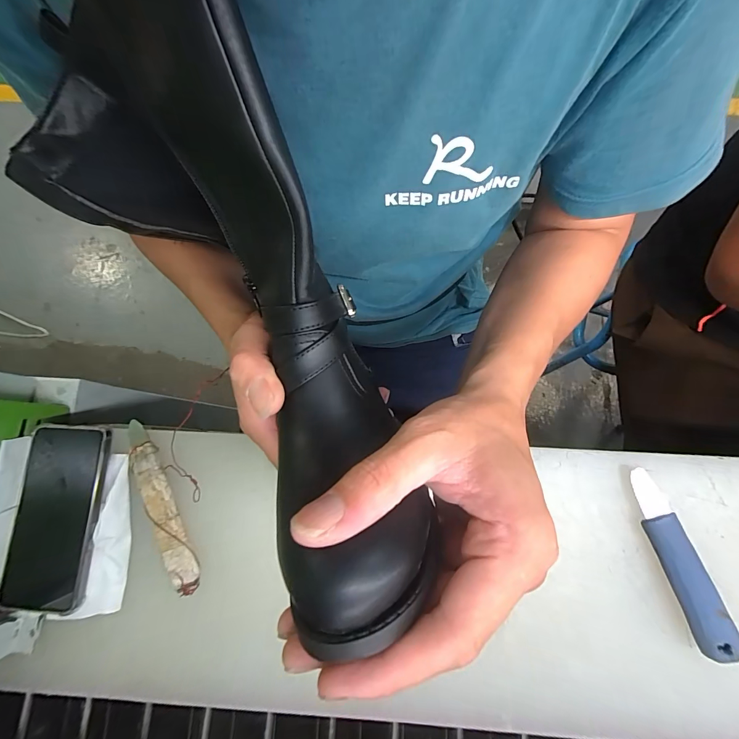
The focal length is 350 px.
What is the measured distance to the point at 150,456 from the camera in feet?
1.142

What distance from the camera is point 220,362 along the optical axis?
4.081 ft

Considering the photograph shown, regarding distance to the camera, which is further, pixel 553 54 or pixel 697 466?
pixel 697 466

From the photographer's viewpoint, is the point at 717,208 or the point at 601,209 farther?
the point at 717,208

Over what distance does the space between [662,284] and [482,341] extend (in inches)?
16.89

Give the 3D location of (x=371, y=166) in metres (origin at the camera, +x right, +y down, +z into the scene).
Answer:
(0.001, -0.124, 0.210)

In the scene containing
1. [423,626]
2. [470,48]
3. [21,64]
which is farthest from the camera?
[21,64]

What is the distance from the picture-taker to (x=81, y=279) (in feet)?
4.052

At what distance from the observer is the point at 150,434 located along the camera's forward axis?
1.165 ft

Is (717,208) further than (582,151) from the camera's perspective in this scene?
Yes

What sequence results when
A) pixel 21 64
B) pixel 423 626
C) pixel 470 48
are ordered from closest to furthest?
pixel 423 626 < pixel 470 48 < pixel 21 64

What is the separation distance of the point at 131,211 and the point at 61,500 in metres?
0.349

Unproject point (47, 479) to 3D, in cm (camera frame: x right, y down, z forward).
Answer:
(-33.8, 11.5, 37.5)

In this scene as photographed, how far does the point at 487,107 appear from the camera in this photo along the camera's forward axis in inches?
7.10

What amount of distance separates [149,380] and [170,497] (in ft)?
3.311

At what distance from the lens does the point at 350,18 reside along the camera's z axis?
0.148 m

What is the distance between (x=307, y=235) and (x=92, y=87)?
0.562 feet

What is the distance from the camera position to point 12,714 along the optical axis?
36.5 cm

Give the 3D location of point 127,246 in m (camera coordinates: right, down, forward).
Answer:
(-0.911, -0.465, 1.327)

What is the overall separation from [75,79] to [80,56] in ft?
0.047

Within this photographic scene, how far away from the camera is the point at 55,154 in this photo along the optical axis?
20.9 centimetres

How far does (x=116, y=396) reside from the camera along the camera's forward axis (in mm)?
463
